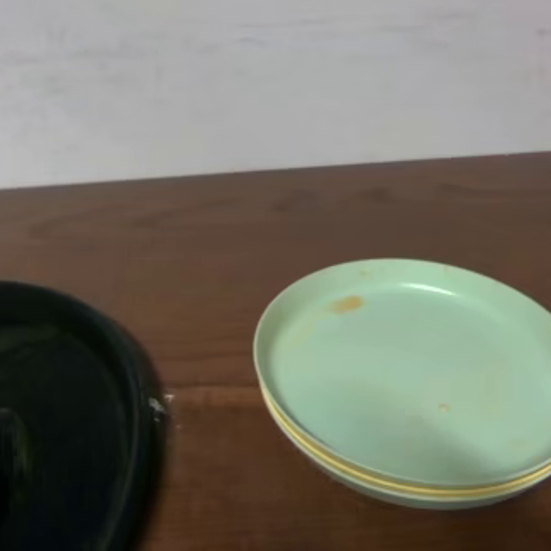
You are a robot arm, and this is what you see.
fingertips to the small orange-brown fleck at (346, 304) along approach axis (centimeters): 26
fingertips to the pale mint-white plate at (417, 363) along approach axis (centimeters): 20
lateral correction for the pale mint-white plate at (417, 363) (centimeters): right: 8
the small orange-brown fleck at (346, 304) side relative to gripper (left/right): right
